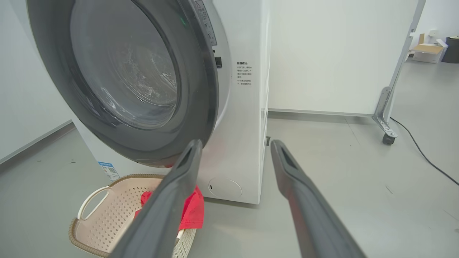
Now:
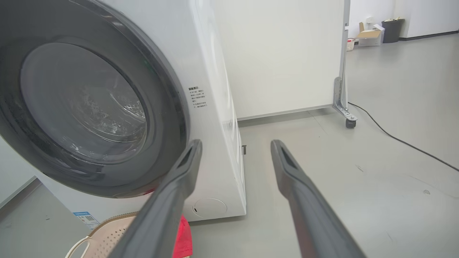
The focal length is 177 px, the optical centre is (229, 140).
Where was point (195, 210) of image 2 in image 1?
[210, 187]
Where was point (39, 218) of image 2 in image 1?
[65, 161]
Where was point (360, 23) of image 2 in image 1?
[422, 34]
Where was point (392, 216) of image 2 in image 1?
[412, 245]
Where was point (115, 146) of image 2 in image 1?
[149, 108]
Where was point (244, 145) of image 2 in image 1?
[268, 136]
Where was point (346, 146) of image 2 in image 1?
[378, 162]
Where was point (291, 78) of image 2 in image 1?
[336, 77]
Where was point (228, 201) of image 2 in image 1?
[244, 187]
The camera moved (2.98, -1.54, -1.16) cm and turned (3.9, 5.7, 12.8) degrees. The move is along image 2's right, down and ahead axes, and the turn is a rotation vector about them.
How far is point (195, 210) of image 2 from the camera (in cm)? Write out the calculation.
In image 1: (210, 187)
Lens distortion: small
With the camera's turn undone = (210, 187) rotated by (-3.9, -5.7, -12.8) degrees = (204, 206)
Disparity in x = 204 - 195 = 9 px, too small to triangulate
Estimated depth ~ 52.2 cm
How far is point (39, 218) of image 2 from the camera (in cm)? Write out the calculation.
In image 1: (65, 161)
Lens distortion: too large to triangulate
Estimated depth ~ 73.4 cm
